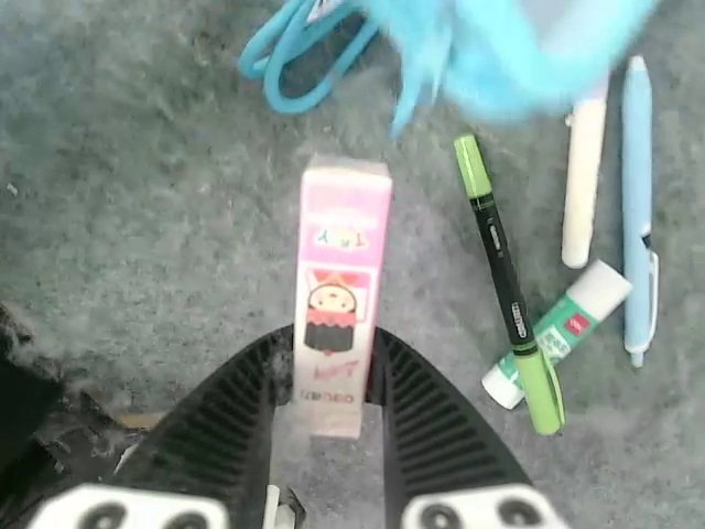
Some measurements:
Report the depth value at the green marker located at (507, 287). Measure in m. 0.22 meters
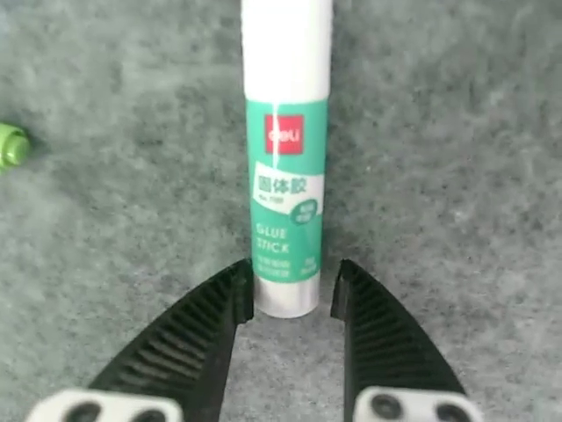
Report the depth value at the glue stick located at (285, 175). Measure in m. 0.10 meters
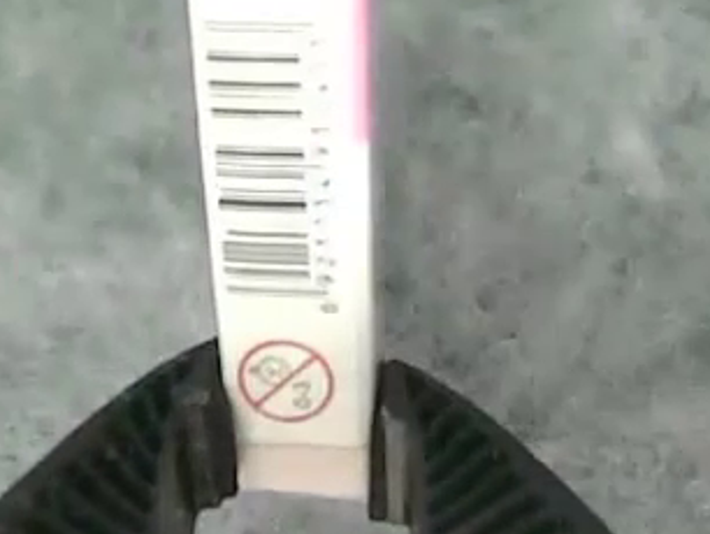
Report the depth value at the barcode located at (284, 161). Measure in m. 0.11 meters
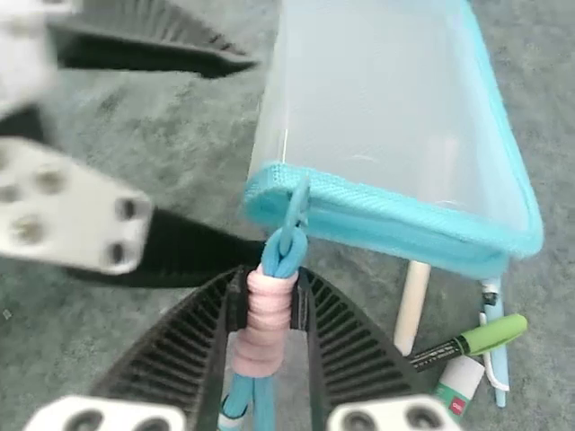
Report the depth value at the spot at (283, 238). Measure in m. 0.12 meters
